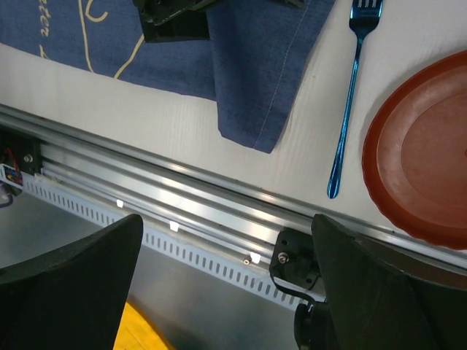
Which way must you shift to be aligned with the plate @ (414, 162): left or right? Tell me briefly. With respect to the fingers, the plate @ (414, 162) is located on the right.
you're the gripper. is the fork @ (365, 12) less than 100 millimetres from your fingertips? Reply YES or NO. NO
What is the projected distance from the fingertips to the plate @ (414, 162) along the approach direction in millimeters? Tell me briefly. The approach-axis offset between the TCP and the plate @ (414, 162) is 100 millimetres.
